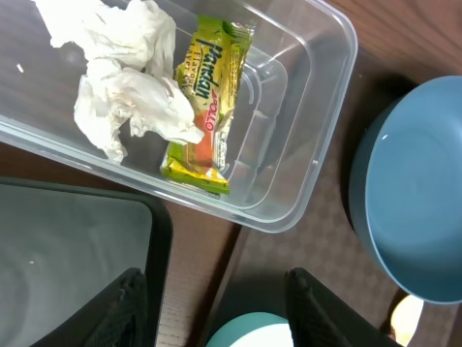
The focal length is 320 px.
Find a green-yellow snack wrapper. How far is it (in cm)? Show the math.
Pixel: (207, 76)
Edges: (194, 185), (218, 19)
Apparent size = √((218 - 194)² + (185 - 19)²) = 168 px
Actual size ≈ 11.6 cm
Distance from the camera = focal length · actual size / apparent size = 320 · 11.6 / 168 = 22.1 cm
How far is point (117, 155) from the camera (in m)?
0.223
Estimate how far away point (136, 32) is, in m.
0.204
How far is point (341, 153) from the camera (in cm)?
29.7
